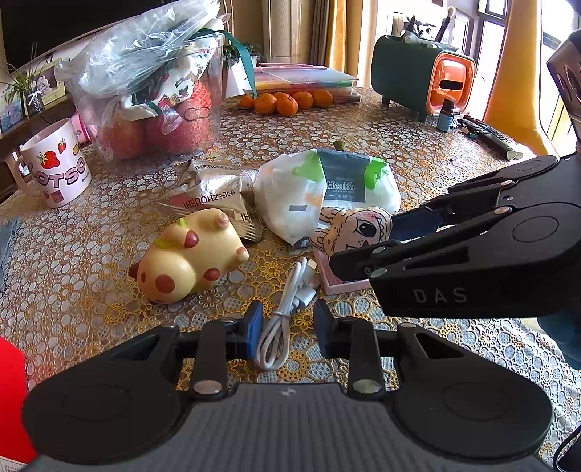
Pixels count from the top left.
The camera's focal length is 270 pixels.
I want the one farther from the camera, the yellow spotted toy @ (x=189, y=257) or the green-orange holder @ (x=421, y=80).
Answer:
The green-orange holder.
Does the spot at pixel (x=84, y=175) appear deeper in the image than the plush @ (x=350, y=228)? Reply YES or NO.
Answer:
YES.
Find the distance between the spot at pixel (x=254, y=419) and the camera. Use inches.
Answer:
About 1.9 inches.
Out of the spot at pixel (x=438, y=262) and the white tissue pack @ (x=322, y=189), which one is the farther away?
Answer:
The white tissue pack @ (x=322, y=189).
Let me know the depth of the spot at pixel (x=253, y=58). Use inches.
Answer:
About 52.7 inches.
